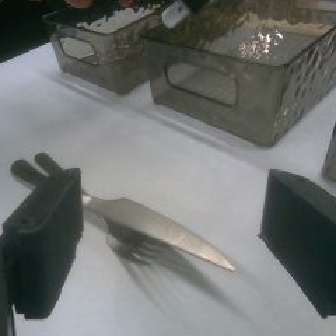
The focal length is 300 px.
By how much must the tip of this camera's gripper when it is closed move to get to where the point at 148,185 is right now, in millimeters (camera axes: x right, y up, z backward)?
(-17, -6, -144)

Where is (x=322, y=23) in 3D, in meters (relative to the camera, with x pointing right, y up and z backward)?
(0.207, 0.195, -0.424)

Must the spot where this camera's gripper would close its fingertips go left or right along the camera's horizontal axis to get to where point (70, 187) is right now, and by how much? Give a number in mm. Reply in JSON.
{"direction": "left", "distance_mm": 28}

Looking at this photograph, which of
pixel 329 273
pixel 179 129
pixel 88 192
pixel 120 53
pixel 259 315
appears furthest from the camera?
pixel 120 53

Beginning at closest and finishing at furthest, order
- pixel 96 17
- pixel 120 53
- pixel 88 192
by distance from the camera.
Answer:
pixel 88 192 → pixel 120 53 → pixel 96 17

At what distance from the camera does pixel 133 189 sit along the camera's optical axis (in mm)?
255

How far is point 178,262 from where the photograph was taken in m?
0.204

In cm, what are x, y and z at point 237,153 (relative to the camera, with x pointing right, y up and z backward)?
(6.1, 1.3, -27.5)

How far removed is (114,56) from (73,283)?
244mm

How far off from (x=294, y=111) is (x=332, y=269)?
22.8 centimetres

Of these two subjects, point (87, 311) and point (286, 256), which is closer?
point (286, 256)

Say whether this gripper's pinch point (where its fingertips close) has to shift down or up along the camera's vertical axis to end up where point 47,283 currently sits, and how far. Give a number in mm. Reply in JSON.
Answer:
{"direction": "down", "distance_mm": 18}

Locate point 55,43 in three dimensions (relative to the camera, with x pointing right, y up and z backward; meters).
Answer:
(-0.157, 0.172, -0.411)

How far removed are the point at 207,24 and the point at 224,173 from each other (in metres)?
0.209

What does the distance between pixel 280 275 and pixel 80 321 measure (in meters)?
0.126

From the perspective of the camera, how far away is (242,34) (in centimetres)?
43.5

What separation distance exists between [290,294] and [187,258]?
0.065m

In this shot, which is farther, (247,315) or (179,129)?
(179,129)

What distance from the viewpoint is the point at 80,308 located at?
0.609 feet

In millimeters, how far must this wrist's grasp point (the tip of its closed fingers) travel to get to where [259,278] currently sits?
113

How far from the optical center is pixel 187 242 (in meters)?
0.214

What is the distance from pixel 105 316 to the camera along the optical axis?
181mm

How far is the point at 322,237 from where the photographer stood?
76 mm

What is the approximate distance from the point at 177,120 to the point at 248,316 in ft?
0.657

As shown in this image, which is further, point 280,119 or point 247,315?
point 280,119

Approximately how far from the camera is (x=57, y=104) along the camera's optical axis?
375mm

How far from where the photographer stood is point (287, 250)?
9.2 cm
